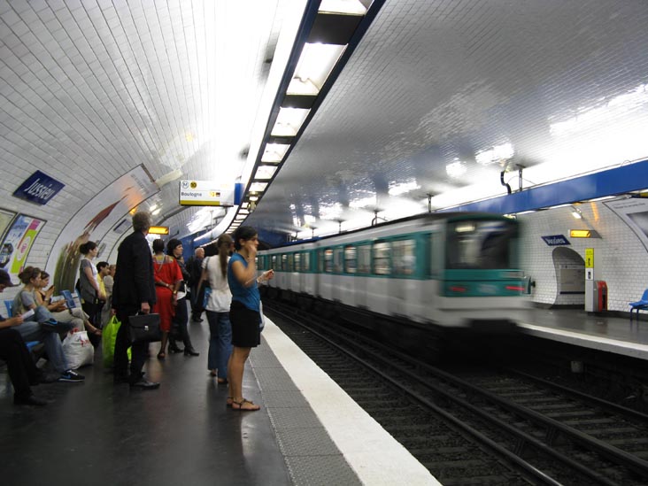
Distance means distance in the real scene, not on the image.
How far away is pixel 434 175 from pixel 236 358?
1277 centimetres

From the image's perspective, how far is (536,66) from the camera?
7902 mm

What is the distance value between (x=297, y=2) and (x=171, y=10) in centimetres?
146

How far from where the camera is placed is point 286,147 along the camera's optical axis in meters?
12.9

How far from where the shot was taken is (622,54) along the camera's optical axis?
7.31 metres

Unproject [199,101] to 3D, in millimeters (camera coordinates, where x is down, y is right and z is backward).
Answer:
(-2484, -2181, -9156)

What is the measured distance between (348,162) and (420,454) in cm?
1083

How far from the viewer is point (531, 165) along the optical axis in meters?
13.9

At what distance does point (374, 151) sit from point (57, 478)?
11.5 meters

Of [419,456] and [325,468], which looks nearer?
[325,468]

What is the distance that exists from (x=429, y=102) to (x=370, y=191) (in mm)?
9908

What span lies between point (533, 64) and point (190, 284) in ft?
22.8

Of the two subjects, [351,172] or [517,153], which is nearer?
[517,153]

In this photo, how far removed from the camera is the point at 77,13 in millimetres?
5035

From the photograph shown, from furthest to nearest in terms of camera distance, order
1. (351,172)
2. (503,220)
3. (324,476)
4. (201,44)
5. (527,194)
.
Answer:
(351,172) > (527,194) > (503,220) > (201,44) > (324,476)

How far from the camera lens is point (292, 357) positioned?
691 centimetres

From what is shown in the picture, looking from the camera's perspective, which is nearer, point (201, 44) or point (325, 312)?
point (201, 44)

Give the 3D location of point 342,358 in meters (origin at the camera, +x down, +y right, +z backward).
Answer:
(2.18, 0.34, -9.88)

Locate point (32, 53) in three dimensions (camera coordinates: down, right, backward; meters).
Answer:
(-1.84, -2.84, -5.08)

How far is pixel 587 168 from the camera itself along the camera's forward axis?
13539mm

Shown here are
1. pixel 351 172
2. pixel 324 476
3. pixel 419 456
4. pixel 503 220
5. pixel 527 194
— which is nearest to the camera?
pixel 324 476

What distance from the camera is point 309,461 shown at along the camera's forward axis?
3.11 m

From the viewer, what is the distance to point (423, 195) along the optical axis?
19.3 meters
